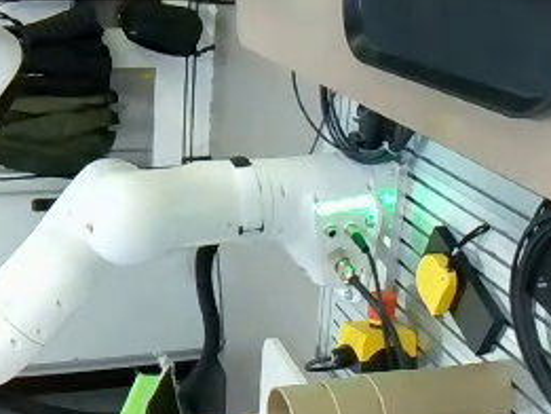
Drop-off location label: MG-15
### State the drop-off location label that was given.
MG-15

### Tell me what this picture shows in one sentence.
A white robot arm with a glowing green light is mounted on a slotted metal surface, surrounded by black cables, yellow devices and a brown cardboard tube.

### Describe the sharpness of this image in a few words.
Slightly soft and low-resolution

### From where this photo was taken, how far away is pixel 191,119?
Around 4.60 meters.

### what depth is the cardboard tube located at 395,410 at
Around 0.71 meters.

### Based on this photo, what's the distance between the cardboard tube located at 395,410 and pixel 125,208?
Around 0.37 meters.

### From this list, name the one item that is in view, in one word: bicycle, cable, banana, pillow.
Cable

